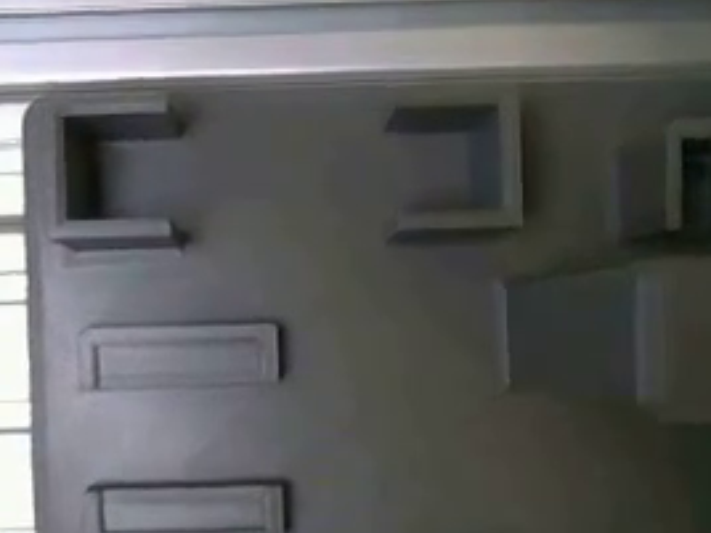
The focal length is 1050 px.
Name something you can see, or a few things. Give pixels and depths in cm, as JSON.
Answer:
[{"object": "grey holder plate", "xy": [327, 250], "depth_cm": 31.5}]

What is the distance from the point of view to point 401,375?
0.31 meters

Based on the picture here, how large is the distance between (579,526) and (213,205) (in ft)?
0.48

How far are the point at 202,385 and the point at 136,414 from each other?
2.2cm

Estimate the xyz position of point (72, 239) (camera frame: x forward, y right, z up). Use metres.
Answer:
(0.278, -0.076, 0.007)

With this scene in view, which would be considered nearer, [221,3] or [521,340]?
[521,340]

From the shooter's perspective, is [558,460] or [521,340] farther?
[558,460]

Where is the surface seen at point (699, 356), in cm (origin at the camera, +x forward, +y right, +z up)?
(18.2, 5.8, -1.6)

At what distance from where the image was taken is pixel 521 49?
332 millimetres

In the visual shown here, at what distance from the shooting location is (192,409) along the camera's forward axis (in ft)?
1.01

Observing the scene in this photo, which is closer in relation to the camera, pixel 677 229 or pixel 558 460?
pixel 677 229

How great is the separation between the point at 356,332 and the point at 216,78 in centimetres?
8.9

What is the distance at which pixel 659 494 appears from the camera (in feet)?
1.06

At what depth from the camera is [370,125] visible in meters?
0.32

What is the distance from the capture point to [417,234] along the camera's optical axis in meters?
0.30

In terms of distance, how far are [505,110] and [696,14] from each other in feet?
0.30

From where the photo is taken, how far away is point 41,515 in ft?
0.99

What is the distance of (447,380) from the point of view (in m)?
0.32
